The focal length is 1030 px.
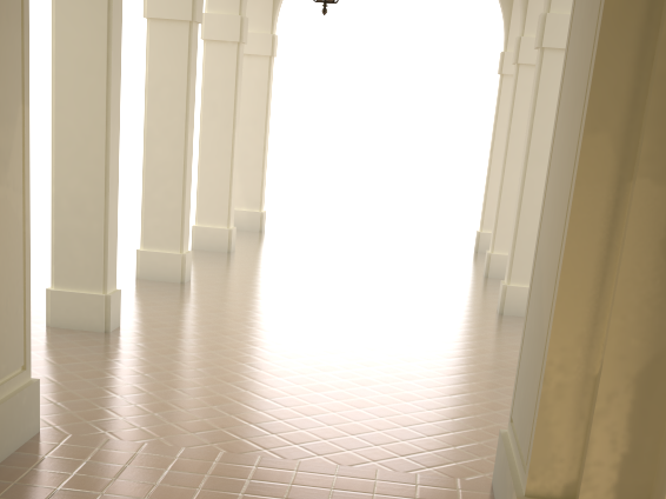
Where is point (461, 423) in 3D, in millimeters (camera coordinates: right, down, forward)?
(1155, 1531, 9137)

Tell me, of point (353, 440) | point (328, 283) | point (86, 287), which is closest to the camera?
point (353, 440)

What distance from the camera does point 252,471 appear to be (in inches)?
289

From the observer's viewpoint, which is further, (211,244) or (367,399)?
(211,244)

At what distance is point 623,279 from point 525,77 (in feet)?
42.9

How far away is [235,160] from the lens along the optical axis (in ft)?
63.1

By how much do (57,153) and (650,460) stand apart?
763 centimetres

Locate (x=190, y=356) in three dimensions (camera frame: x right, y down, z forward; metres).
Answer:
(-1.50, 1.10, 10.80)

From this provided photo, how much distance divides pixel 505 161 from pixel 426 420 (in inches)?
402

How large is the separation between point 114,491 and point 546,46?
9896 mm

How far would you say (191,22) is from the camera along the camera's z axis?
15012 mm

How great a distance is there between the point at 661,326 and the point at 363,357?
5.89 metres

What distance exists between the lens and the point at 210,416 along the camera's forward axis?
866 cm

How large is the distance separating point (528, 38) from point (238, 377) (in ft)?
33.9

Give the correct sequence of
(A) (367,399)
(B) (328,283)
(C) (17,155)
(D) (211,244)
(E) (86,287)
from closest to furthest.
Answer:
1. (C) (17,155)
2. (A) (367,399)
3. (E) (86,287)
4. (B) (328,283)
5. (D) (211,244)

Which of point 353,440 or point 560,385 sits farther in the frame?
point 353,440

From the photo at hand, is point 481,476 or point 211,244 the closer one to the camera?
point 481,476

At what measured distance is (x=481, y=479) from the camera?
763 centimetres

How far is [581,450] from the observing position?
19.8 feet

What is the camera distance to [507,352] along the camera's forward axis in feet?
40.7

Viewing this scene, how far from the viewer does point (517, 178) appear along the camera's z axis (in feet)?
61.1

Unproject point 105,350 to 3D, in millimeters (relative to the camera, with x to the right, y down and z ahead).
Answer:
(-2380, 1033, 10730)

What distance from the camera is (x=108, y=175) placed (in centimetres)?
1143
